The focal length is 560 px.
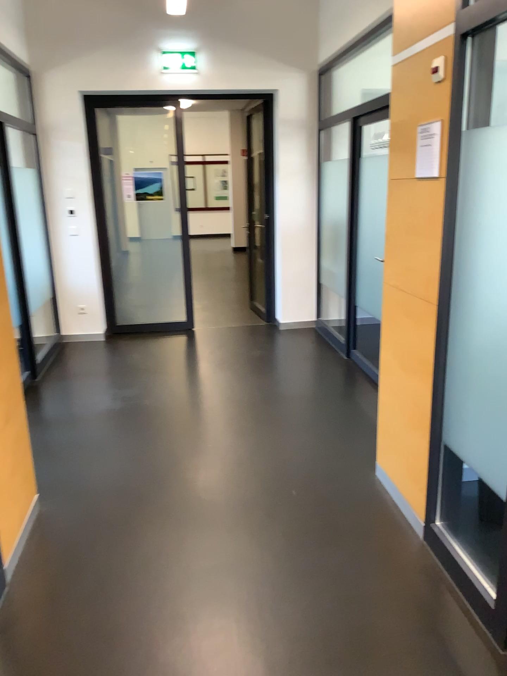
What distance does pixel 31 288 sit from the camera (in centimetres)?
456

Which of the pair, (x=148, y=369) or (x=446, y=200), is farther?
(x=148, y=369)

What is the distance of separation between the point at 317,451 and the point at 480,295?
5.31 ft

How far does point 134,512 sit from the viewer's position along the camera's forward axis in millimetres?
2787

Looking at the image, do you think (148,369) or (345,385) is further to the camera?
(148,369)

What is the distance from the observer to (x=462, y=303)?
2197mm

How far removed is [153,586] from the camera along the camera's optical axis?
2279mm

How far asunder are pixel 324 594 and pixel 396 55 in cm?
212

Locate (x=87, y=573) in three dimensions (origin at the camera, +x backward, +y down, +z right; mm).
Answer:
(-2365, 1020, -696)

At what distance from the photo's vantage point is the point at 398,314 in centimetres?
249

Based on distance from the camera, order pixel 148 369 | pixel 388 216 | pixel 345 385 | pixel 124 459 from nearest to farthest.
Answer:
pixel 388 216, pixel 124 459, pixel 345 385, pixel 148 369

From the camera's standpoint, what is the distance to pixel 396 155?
7.52 feet

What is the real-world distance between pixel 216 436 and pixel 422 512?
1.47m

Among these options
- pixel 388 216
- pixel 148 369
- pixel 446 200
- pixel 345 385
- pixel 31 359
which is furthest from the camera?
pixel 148 369

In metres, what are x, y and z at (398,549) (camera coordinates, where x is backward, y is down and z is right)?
(-2.46, 0.96, 0.64)

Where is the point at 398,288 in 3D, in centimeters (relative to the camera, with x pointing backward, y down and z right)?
(-246, -19, 64)

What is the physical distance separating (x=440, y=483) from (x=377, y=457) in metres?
0.46

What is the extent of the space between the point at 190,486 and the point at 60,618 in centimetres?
101

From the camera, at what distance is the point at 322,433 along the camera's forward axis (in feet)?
11.9

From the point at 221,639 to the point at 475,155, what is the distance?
1.97 meters

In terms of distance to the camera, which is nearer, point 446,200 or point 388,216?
point 446,200

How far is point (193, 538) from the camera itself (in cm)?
258

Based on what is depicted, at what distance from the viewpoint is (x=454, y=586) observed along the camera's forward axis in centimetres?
220
